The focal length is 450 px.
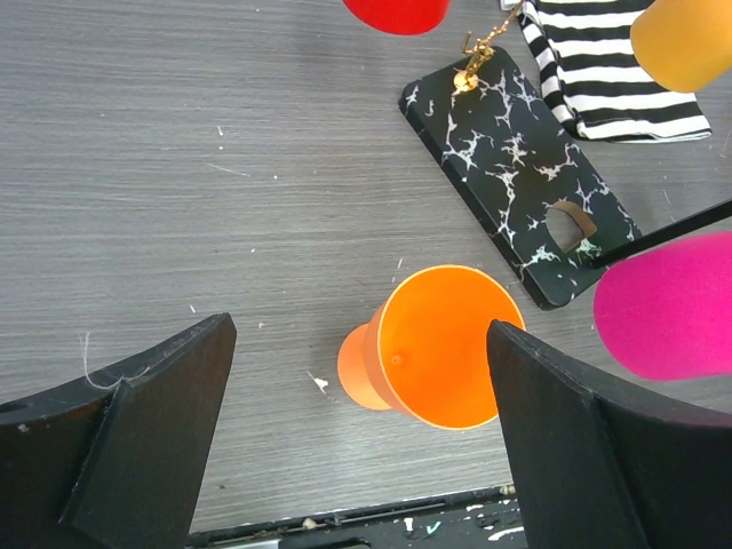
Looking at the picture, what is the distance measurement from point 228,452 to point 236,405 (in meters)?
0.035

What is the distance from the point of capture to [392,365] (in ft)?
1.114

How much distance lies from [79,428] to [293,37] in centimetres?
46.8

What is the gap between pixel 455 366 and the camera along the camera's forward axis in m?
0.286

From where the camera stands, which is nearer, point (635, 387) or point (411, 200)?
point (635, 387)

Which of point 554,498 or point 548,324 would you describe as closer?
point 554,498

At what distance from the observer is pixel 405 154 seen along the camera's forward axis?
443 mm

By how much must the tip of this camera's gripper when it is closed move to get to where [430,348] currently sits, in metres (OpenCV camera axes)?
(0.047, 0.033, 0.164)

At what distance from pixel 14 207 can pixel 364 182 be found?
293 mm

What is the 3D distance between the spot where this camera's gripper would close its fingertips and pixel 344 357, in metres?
0.223

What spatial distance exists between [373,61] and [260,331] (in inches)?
11.82

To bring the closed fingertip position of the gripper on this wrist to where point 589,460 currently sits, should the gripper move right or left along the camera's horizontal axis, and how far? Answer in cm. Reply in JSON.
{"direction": "right", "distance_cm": 4.4}

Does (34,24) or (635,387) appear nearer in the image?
(635,387)

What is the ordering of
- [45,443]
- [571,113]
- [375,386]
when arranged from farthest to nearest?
[571,113] → [375,386] → [45,443]

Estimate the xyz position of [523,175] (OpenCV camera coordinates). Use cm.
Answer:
(15.5, -10.0, 44.2)

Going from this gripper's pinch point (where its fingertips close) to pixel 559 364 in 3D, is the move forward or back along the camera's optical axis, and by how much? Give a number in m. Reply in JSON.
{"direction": "back", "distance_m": 0.047}

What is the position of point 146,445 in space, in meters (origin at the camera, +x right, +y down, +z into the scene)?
(-0.045, 0.035, 0.090)

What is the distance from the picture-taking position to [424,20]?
0.309 m

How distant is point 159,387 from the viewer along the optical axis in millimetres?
96

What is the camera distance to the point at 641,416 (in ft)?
0.228

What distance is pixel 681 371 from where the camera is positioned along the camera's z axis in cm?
24.9

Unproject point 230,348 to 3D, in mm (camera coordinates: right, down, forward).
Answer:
(-45, 24, 149)

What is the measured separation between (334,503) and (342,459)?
0.110 ft

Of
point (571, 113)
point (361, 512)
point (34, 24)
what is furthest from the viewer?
point (571, 113)

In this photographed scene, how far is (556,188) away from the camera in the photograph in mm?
446

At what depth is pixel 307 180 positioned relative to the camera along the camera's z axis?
0.416 metres

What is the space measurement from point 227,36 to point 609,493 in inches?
19.19
